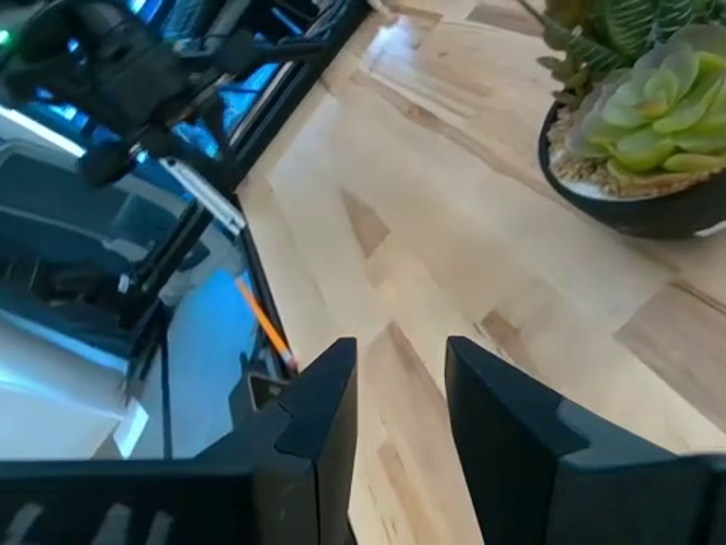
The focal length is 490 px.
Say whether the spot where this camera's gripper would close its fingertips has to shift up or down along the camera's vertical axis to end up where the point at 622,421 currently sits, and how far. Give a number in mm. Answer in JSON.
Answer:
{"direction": "down", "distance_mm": 47}

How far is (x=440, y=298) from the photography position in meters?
0.323

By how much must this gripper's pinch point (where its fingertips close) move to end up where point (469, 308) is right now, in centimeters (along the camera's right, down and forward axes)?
(5.6, 0.3, 19.4)

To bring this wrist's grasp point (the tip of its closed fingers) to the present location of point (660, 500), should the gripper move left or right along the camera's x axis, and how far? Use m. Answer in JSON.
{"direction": "right", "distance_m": 0.016}

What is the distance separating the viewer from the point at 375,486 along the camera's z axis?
292 mm

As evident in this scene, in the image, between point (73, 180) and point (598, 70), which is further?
point (73, 180)

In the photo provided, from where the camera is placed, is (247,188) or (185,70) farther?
(247,188)

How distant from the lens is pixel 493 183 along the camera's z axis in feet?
1.101

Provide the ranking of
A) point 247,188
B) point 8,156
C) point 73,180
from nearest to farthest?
point 247,188 → point 8,156 → point 73,180

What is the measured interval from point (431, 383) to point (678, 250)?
148 mm

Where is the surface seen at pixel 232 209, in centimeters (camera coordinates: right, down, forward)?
(-16.8, -8.1, 62.9)

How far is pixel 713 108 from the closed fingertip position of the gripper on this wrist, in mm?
152

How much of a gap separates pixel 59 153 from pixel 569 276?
143.9cm

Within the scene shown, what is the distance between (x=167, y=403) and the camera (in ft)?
8.609

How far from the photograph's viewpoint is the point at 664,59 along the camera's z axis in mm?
184

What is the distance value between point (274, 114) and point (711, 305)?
1.921 ft

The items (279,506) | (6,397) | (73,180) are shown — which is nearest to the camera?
(279,506)

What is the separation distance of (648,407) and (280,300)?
33.2cm

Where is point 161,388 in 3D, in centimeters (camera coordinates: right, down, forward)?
(-115.8, 66.2, 278.7)

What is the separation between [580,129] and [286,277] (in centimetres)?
32.8

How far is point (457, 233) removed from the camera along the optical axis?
13.36 inches

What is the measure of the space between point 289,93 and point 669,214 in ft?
1.867

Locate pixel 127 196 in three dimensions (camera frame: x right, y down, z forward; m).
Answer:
(-0.785, -0.255, 1.621)

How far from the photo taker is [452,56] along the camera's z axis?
1.460ft

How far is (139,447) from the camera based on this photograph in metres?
2.621

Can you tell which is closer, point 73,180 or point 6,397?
point 73,180

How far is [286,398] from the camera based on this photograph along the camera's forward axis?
2.92 inches
